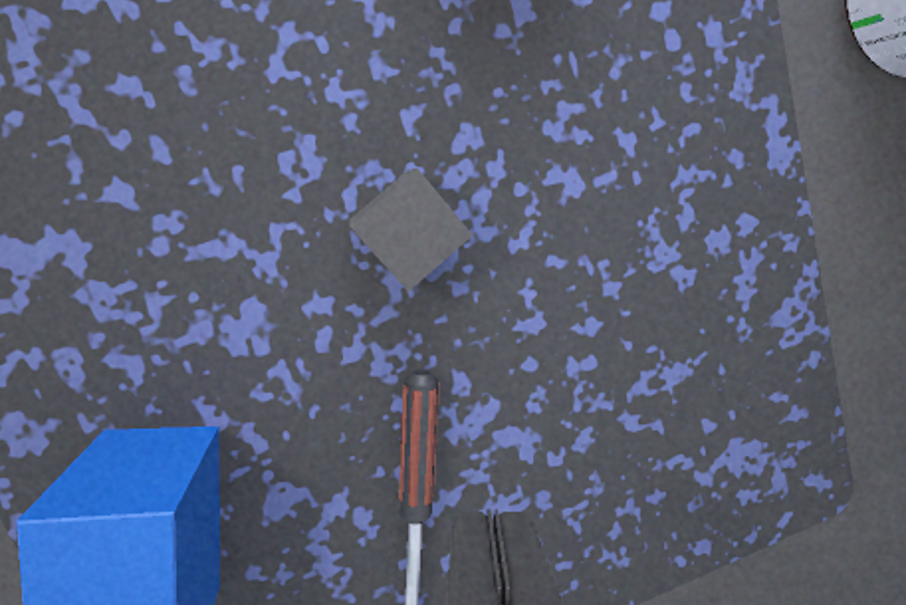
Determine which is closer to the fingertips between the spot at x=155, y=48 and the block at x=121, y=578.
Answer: the block at x=121, y=578
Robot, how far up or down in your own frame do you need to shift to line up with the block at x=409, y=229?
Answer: 56mm up
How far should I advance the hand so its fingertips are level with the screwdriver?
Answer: 88mm
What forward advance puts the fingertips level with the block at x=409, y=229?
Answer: 72mm
